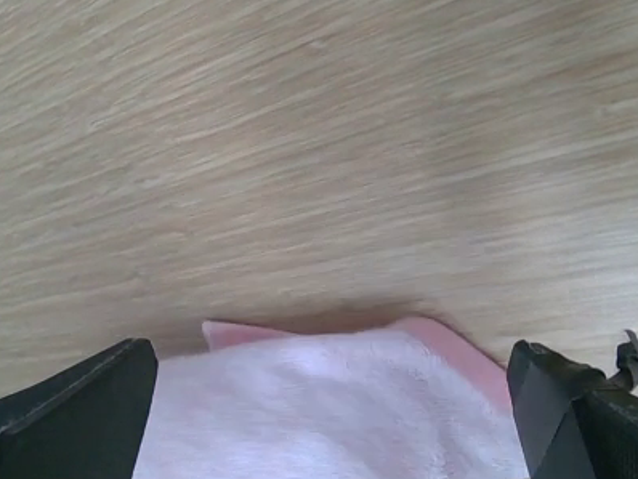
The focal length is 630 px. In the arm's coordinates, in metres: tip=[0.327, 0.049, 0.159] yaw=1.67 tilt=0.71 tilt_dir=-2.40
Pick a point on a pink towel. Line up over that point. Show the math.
Pink towel: pixel (290, 447)
Spot straight below the gripper: (489, 219)
Error right in the image ~ -0.079 m
Error up in the image ~ -0.119 m
Image right, in the arm's axes = (cos(yaw), sin(yaw)) = (cos(1.67), sin(1.67)) = (-0.099, 0.995)
Image up, in the arm's axes = (-sin(yaw), cos(yaw)) = (-0.995, -0.099)
Move = error right * image right + error up * image up = -0.079 * (-0.099, 0.995) + (-0.119) * (-0.995, -0.099) = (0.126, -0.067) m
Target = tip + move = (0.327, 0.049) + (0.126, -0.067) = (0.453, -0.018) m
Length of the move = sqrt(0.126**2 + (-0.067)**2) = 0.143 m
Lined up to begin with (within 0.02 m)? 0.143 >= 0.02, so no
